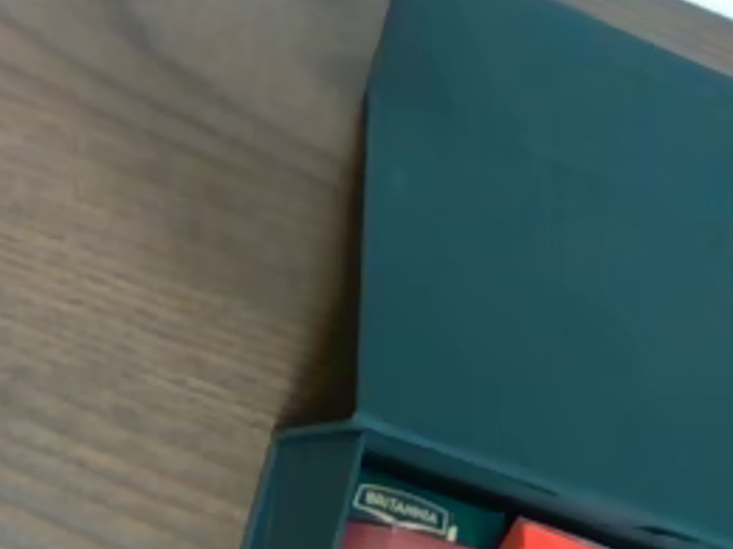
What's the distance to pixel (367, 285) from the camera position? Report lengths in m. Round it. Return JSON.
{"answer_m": 0.35}
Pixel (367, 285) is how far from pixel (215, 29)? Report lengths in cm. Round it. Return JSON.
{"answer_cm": 14}
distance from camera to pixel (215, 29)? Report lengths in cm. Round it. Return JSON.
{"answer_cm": 40}
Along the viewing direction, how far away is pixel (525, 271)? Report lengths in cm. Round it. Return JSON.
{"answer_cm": 40}
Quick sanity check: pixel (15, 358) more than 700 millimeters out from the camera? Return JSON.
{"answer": false}
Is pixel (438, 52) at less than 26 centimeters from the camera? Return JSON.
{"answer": false}
